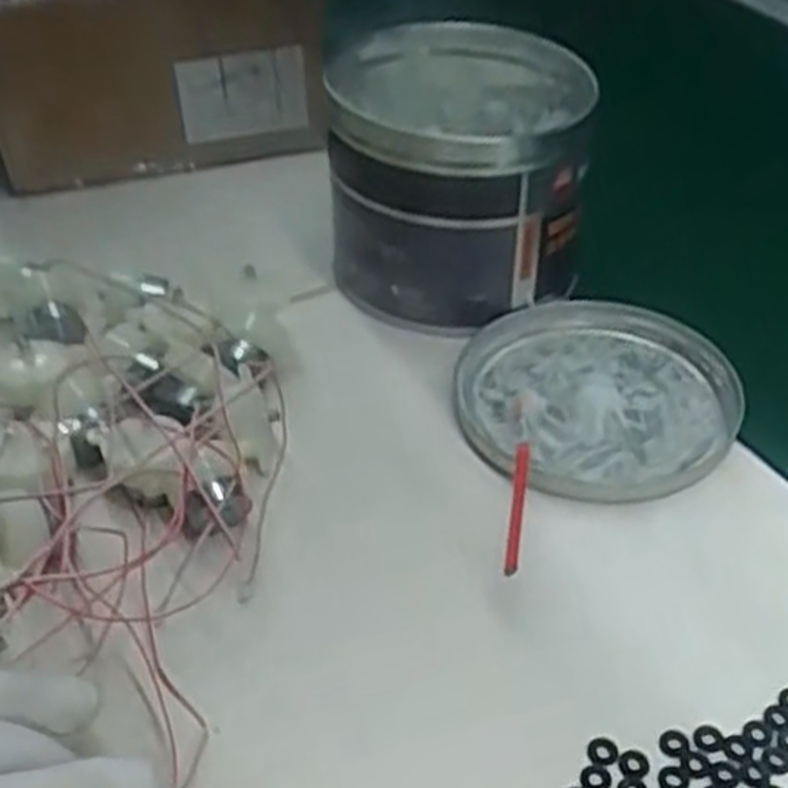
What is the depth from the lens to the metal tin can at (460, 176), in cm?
53.8
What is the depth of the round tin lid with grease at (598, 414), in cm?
49.3
